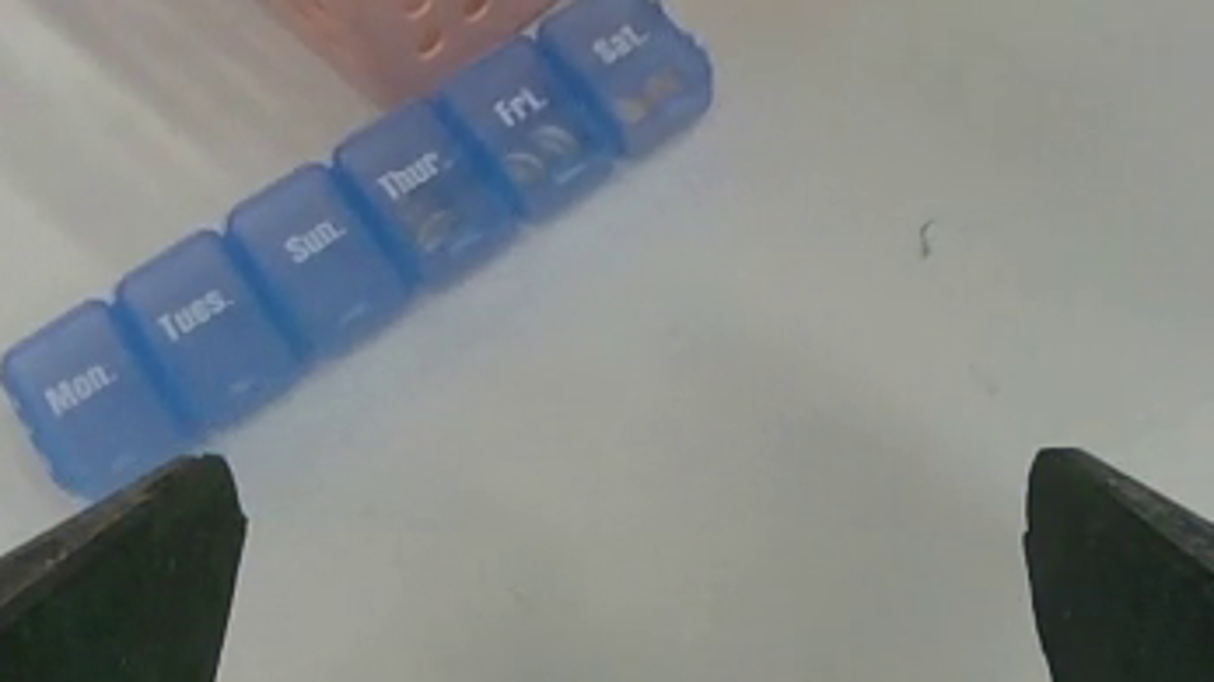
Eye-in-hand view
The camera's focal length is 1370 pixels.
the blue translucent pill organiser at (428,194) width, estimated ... 3.9 cm
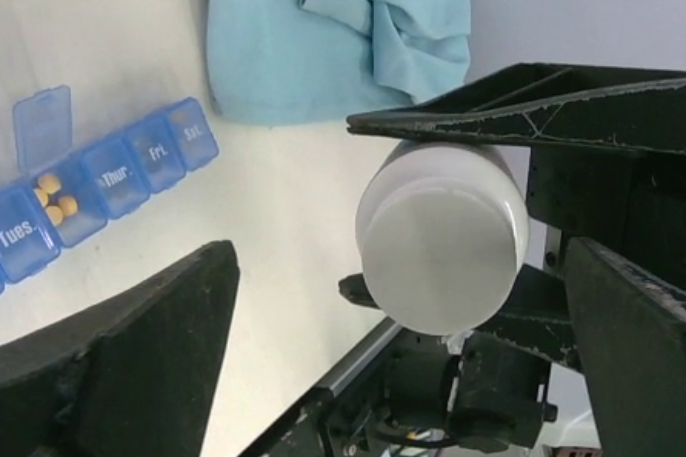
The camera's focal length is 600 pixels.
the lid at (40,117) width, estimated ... 2.5 cm
